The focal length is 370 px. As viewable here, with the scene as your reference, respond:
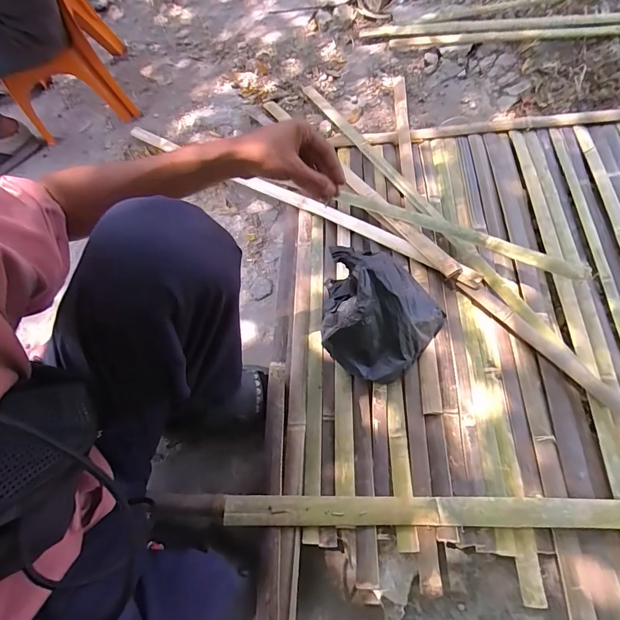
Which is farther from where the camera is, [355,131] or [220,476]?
[355,131]

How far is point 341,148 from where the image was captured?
0.95 meters

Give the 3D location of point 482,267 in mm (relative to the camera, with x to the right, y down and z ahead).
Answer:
(326, -80, 700)

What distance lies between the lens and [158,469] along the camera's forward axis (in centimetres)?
69.6

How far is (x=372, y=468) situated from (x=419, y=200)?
1.780 ft

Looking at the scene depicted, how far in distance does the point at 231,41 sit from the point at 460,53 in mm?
768

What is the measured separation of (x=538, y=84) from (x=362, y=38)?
52.3 cm

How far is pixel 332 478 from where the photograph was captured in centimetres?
58.0

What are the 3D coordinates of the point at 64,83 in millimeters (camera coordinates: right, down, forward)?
(-903, -835, 1368)

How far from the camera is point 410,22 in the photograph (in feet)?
3.58

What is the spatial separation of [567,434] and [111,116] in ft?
4.97

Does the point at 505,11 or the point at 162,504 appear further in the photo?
the point at 505,11

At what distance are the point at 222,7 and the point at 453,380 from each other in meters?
1.60

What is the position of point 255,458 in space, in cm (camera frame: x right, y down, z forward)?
(-9.9, 27.2, 68.1)

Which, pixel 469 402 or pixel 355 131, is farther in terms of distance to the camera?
pixel 355 131

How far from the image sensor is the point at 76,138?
1.22 m

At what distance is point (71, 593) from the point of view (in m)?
0.33

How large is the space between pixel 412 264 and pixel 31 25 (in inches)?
45.31

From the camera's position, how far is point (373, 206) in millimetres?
795

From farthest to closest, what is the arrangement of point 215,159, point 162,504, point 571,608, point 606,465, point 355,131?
point 355,131 → point 162,504 → point 606,465 → point 571,608 → point 215,159

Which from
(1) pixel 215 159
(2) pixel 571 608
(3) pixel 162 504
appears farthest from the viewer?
(3) pixel 162 504

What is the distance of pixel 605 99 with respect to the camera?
0.91 metres

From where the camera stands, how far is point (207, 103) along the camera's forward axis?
1.15 meters
